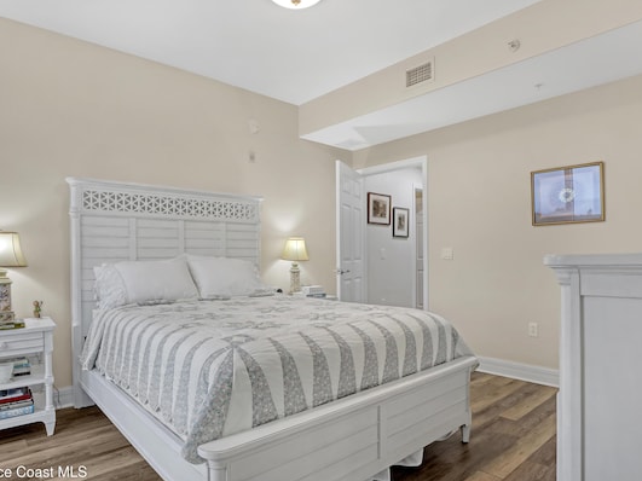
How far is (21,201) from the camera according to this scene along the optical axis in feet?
9.48

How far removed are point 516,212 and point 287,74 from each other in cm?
246

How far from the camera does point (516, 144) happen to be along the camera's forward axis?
3.82 metres

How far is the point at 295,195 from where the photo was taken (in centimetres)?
466

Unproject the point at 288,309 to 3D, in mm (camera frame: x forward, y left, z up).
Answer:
(2647, 211, -443)

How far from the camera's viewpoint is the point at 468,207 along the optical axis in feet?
13.7

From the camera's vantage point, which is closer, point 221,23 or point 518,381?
point 221,23

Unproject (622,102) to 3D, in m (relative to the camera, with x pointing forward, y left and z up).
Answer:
(3.23, -2.30, 1.06)

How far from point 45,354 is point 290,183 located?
9.26 ft

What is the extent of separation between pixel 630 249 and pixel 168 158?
3809 millimetres

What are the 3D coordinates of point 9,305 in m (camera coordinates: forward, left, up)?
(2.63, 2.02, -0.42)

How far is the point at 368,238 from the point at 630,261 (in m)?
4.81

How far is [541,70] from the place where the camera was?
9.94 feet

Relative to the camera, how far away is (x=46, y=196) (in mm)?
3003

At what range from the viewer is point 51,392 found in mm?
2586

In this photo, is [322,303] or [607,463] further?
[322,303]

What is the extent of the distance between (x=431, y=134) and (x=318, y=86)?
1318 mm

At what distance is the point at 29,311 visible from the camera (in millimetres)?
2899

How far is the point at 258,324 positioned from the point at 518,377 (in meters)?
2.77

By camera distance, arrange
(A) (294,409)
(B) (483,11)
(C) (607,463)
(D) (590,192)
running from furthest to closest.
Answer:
1. (D) (590,192)
2. (B) (483,11)
3. (A) (294,409)
4. (C) (607,463)

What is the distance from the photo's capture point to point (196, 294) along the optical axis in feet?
10.1

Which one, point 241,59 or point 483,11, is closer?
point 483,11

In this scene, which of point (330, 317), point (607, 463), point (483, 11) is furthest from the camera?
point (483, 11)
